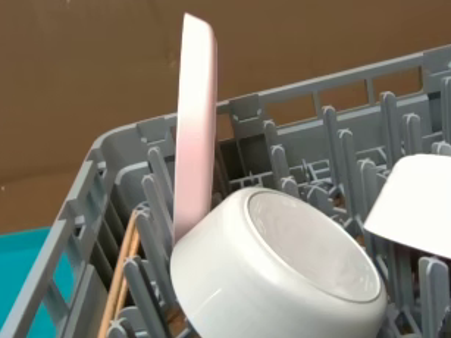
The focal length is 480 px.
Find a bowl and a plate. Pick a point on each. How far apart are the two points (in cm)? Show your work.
Bowl: pixel (278, 288), depth ≈ 21.7 cm
Plate: pixel (196, 112), depth ≈ 28.0 cm
Difference across the image ≈ 9.4 cm
Depth difference = 28.0 - 21.7 = 6.3 cm
Total distance = sqrt(difference across the image^2 + depth difference^2) = sqrt(9.4^2 + 6.3^2) = 11.3 cm
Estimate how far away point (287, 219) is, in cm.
25.2
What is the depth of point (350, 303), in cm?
21.2
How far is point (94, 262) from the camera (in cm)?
36.5
